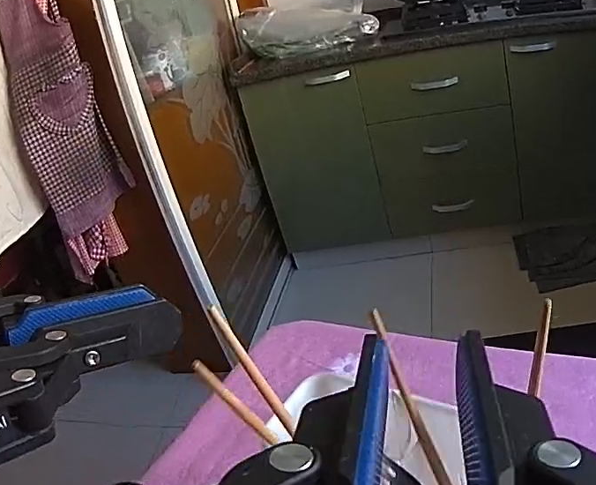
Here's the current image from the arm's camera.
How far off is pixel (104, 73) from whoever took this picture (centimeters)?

121.8

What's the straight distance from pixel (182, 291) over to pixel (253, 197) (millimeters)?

518

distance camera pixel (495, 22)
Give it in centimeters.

150.1

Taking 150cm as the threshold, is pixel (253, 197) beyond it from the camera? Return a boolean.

True

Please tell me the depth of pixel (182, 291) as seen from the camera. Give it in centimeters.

150.6

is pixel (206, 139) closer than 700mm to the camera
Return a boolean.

False

